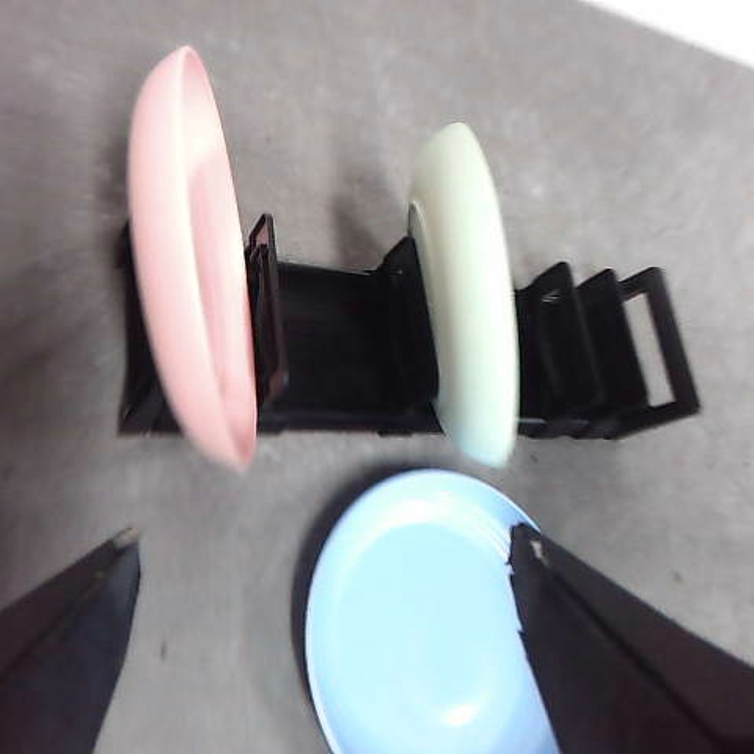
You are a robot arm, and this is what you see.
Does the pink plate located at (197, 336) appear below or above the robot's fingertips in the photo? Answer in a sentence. In the photo, the pink plate located at (197, 336) is above the robot's fingertips.
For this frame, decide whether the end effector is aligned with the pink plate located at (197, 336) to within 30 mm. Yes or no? No
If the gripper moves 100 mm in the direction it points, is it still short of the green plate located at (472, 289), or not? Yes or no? Yes
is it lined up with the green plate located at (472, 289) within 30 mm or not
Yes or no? No
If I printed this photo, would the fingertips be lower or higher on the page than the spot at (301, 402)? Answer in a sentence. The fingertips are lower in the photo.
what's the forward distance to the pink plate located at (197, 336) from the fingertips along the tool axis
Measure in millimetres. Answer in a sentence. In the pointing direction, the distance still to close between the jaws and the pink plate located at (197, 336) is 153 mm.
